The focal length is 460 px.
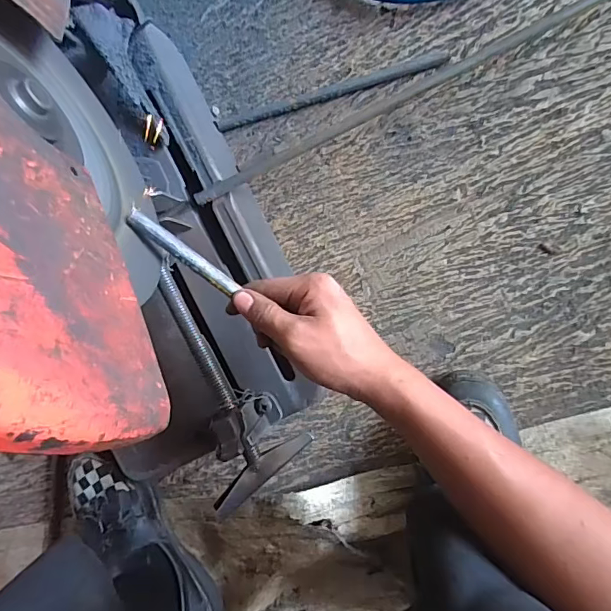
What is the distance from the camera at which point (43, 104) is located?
24.6cm

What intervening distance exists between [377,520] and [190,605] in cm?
22.8

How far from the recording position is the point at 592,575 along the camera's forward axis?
0.826 feet

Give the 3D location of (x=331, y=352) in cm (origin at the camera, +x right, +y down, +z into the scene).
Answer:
(1.7, 3.1, 30.3)

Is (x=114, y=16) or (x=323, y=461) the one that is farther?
(x=323, y=461)

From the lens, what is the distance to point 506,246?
19.34 inches

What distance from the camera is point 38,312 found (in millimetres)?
167

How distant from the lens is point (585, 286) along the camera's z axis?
481 millimetres

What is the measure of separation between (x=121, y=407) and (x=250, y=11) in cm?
49.1

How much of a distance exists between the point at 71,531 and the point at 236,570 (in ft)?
0.698

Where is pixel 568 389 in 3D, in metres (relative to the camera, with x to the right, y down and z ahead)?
(0.279, 0.089, 0.489)

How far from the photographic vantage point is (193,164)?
0.463 m

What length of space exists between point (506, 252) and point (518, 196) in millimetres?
59

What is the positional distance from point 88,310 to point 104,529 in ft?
1.372

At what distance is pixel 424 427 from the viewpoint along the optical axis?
294 mm

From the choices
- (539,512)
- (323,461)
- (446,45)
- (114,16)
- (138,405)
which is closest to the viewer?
(138,405)

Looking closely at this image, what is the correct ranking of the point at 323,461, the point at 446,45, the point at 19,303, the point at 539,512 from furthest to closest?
1. the point at 323,461
2. the point at 446,45
3. the point at 539,512
4. the point at 19,303

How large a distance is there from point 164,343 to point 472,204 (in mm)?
357

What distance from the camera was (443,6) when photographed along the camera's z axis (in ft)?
1.572

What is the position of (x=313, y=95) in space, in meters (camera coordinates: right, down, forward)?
(0.009, -0.231, 0.506)

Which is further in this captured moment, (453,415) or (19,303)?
(453,415)

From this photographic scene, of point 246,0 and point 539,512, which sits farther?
point 246,0

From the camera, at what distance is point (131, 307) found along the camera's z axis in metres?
0.218
